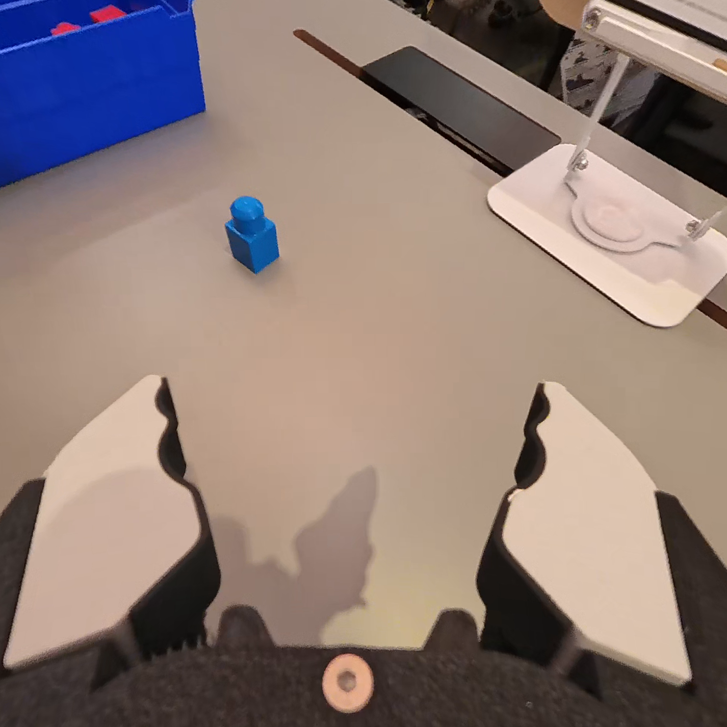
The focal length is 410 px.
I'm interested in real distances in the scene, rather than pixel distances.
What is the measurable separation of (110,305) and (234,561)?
0.792 feet

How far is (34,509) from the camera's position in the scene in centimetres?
7.1

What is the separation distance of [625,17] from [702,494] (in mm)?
348

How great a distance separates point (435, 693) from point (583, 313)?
1.332ft

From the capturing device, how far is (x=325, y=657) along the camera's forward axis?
48 millimetres

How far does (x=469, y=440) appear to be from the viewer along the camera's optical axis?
318mm

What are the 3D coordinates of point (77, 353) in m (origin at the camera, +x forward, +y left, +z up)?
(0.326, 0.232, 0.006)

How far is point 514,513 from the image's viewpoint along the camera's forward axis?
7.5 centimetres

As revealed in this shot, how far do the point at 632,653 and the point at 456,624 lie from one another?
24 millimetres

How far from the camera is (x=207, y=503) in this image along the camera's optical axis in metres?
0.28

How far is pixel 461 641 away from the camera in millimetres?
54

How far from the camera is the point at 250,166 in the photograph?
0.46 m

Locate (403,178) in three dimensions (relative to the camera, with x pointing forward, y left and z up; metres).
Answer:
(0.468, -0.042, 0.196)

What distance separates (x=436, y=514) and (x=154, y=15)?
0.50 m

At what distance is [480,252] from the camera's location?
422 mm

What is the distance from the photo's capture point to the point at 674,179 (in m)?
0.51

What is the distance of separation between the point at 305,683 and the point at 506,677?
0.02 meters

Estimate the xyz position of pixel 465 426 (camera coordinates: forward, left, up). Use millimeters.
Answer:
(324, -80, -53)
